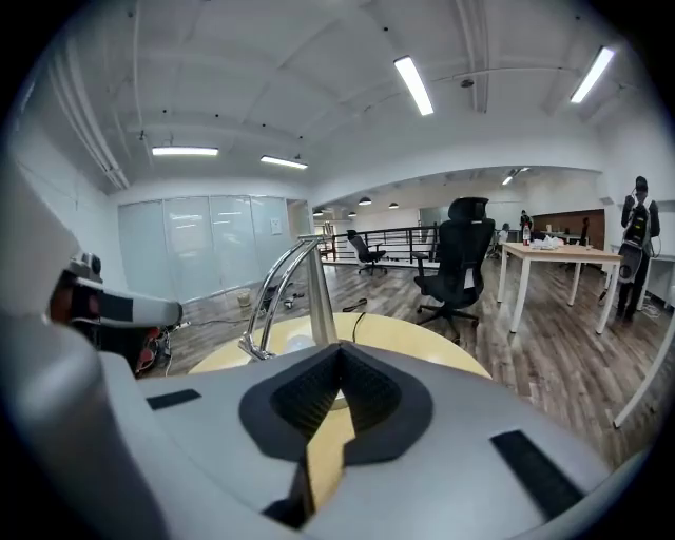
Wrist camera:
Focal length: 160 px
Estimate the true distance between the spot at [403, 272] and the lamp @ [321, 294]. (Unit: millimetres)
3450 millimetres
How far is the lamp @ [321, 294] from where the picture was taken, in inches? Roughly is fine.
9 inches
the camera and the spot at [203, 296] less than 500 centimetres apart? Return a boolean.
True
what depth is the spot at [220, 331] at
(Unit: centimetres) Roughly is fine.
162 centimetres
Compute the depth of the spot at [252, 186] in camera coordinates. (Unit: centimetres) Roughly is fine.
371 centimetres
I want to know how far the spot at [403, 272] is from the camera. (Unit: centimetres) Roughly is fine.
336 centimetres
